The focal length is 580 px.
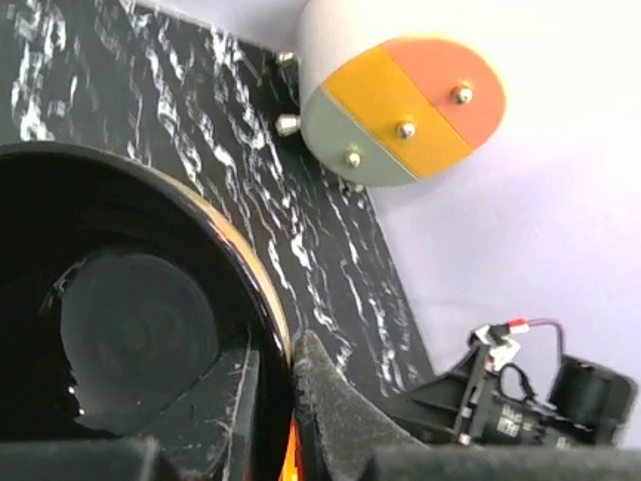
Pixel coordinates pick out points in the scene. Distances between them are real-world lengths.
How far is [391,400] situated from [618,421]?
0.684 feet

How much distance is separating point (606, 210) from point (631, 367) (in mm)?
205

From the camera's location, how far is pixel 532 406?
56.7 centimetres

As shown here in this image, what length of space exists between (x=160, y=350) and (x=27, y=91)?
34.8 cm

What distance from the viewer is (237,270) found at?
128 millimetres

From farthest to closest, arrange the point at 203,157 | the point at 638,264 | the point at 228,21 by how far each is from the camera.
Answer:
the point at 638,264
the point at 228,21
the point at 203,157

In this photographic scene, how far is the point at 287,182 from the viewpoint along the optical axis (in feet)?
2.311

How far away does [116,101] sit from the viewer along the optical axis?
514 mm

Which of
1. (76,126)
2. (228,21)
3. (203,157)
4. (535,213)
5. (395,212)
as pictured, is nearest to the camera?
(76,126)

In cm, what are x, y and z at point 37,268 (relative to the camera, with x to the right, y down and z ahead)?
(-8.5, 0.8, 16.8)

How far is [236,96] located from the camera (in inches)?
26.81

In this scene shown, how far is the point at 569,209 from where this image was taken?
2.621 ft

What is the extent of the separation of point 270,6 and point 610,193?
49.4 cm

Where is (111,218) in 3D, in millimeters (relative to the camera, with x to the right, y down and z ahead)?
(-59, -6, 162)

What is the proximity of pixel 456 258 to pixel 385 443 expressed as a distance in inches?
32.44

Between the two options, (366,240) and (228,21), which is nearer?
(228,21)

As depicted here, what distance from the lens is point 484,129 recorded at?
28.19 inches

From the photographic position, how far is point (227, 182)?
23.72 inches

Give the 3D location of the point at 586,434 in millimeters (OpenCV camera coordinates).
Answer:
(250, 182, 550)

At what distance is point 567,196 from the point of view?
79.8 cm

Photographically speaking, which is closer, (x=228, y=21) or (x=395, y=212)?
(x=228, y=21)

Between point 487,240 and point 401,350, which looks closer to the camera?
point 401,350

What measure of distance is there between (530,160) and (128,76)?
55.1cm
